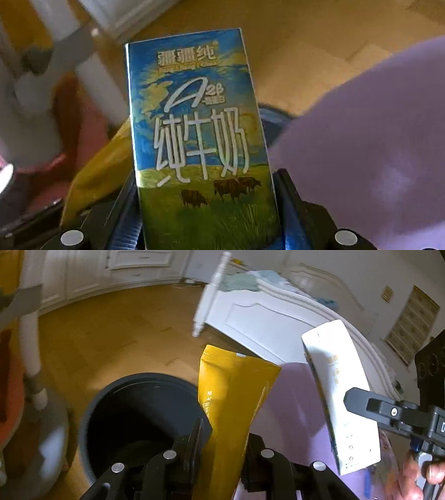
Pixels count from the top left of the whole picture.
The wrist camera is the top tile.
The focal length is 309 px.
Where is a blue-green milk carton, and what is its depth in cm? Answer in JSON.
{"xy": [203, 173], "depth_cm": 10.5}
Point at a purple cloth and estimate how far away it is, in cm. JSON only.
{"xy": [426, 123], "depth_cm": 17.9}
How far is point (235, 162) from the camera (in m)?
0.107
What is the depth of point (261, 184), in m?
0.104
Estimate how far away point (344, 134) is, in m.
0.210
